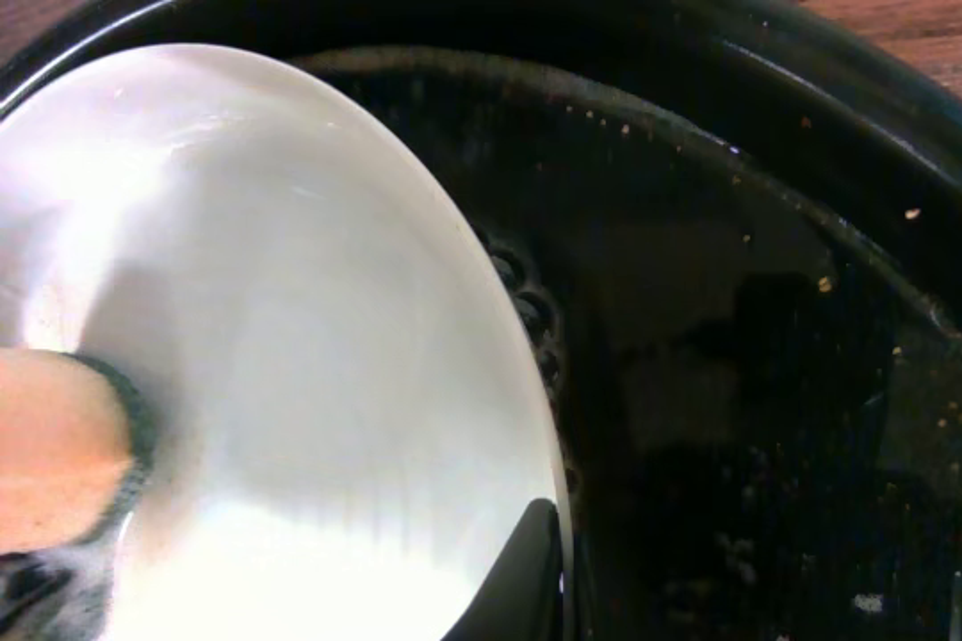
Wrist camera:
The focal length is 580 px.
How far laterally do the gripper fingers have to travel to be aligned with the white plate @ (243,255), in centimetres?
left 7.2 centimetres
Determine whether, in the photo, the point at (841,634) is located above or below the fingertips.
below
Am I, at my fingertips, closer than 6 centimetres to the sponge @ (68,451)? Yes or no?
no
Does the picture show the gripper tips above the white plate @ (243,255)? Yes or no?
no
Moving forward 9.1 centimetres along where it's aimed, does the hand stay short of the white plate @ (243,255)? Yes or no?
no
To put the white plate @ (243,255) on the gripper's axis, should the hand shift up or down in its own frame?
up
